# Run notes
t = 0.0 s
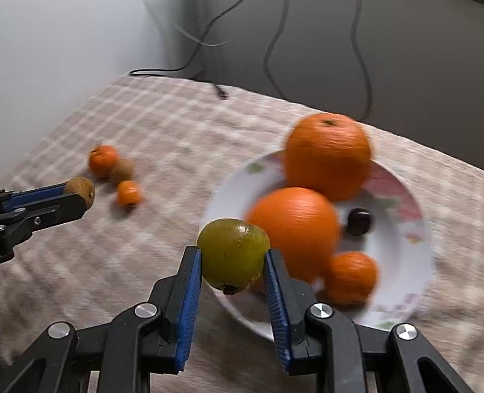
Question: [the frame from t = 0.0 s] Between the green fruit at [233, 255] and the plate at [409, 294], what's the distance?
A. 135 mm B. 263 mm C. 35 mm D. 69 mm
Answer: A.

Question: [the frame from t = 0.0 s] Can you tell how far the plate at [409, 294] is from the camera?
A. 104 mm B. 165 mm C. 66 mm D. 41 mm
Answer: B.

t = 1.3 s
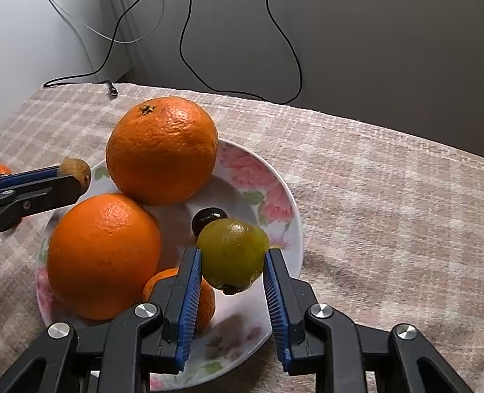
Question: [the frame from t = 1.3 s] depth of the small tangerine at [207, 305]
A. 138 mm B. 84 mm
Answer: A.

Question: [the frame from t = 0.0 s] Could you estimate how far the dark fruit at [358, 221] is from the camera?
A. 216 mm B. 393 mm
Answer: A.

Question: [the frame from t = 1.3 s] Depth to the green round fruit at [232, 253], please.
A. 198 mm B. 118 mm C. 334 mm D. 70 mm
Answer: B.

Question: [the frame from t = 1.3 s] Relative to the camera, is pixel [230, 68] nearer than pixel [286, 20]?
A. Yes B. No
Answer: B.

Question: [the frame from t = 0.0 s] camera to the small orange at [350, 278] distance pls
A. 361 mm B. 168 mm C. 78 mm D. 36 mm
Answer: B.

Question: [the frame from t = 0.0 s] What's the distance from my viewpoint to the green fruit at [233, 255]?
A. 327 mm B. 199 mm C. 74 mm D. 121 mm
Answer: D.

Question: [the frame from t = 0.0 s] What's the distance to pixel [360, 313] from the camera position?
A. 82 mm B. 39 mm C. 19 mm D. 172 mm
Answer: D.

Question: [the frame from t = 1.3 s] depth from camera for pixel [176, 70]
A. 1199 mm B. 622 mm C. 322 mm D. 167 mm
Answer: B.

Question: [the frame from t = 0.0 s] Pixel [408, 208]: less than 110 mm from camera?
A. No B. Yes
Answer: A.

